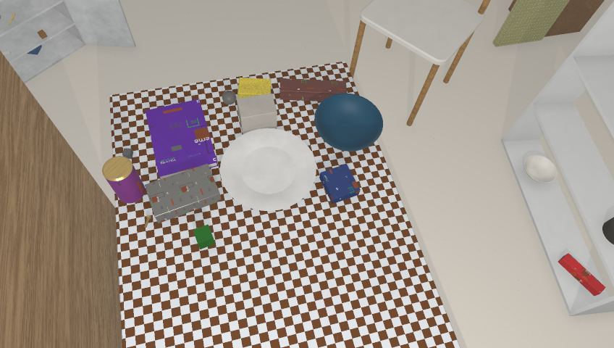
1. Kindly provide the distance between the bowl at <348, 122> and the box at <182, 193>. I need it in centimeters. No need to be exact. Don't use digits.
fifty centimetres
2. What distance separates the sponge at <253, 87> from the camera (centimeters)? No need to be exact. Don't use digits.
one hundred twenty-three centimetres
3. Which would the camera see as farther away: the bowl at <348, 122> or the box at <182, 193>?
the bowl
